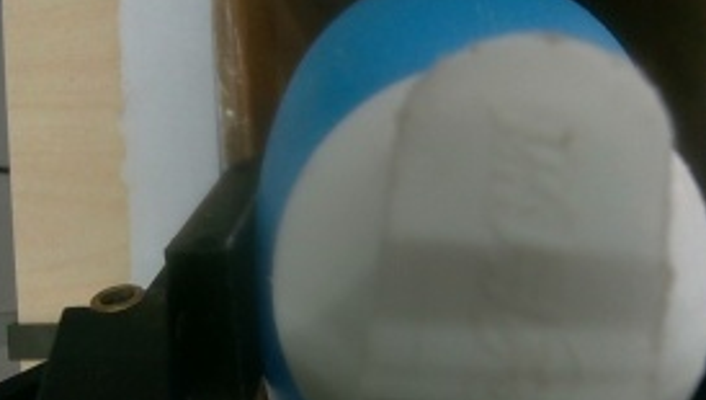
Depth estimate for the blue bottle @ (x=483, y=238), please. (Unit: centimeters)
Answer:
approx. 6.1 centimeters
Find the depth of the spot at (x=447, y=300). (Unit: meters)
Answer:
approx. 0.062 meters
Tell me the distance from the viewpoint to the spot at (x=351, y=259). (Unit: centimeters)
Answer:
approx. 6.5 centimeters
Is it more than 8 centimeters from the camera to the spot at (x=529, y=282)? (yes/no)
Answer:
no
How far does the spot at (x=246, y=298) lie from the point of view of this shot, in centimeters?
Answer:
approx. 8.0 centimeters
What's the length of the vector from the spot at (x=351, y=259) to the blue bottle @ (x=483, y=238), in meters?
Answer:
approx. 0.015 meters
